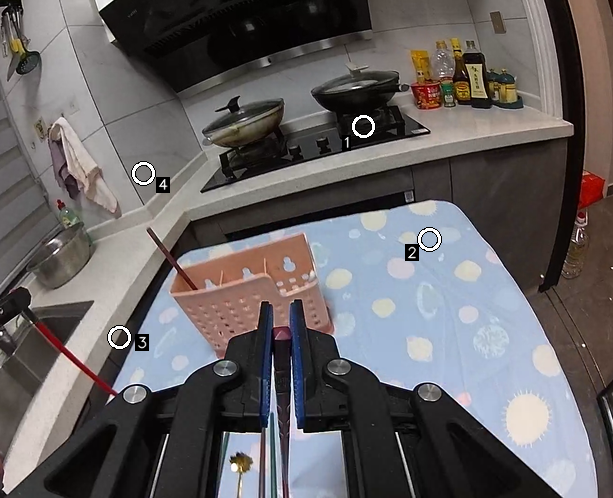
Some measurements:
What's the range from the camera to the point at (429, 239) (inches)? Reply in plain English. About 19.8 in.
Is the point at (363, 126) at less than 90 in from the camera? Yes
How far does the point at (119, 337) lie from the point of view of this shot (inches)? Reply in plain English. I'd estimate 19.4 in.
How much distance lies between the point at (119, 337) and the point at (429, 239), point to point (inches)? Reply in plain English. Looks like 25.2 in.
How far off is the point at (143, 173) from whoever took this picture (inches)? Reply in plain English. The point at (143, 173) sits about 33.5 in away.
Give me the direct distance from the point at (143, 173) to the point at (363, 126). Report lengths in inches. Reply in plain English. Close to 30.4 in.
